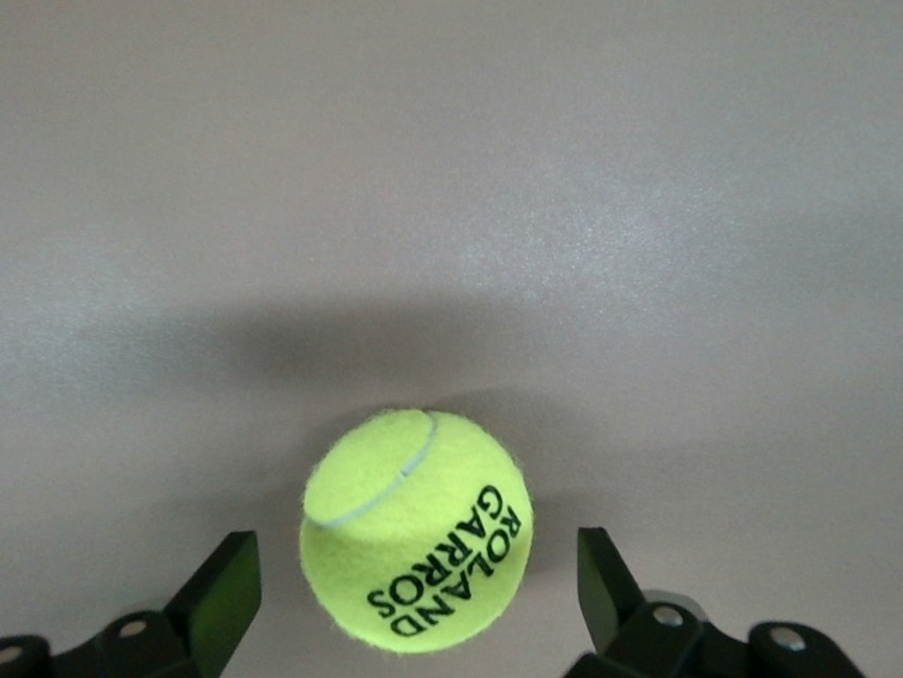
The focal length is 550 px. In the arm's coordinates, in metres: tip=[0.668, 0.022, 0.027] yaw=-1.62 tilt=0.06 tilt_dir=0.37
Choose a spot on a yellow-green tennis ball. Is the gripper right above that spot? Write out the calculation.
Yellow-green tennis ball: at (416, 530)
Where the gripper would land: (418, 540)
Error right in the image ≈ 0.002 m
Error up in the image ≈ 0.015 m
Image right, in the arm's axes = (cos(yaw), sin(yaw)) = (cos(-1.62), sin(-1.62)) = (-0.049, -0.999)
Image up, in the arm's axes = (-sin(yaw), cos(yaw)) = (0.999, -0.049)
Move = error right × image right + error up × image up = 0.002 × (-0.049, -0.999) + 0.015 × (0.999, -0.049) = (0.015, -0.003) m
Target = tip + move = (0.668, 0.022) + (0.015, -0.003) = (0.683, 0.019) m
Length of the move = √(0.015² + (-0.003)²) = 0.015 m
Lined up (within 0.02 m)? 0.015 < 0.02, so yes
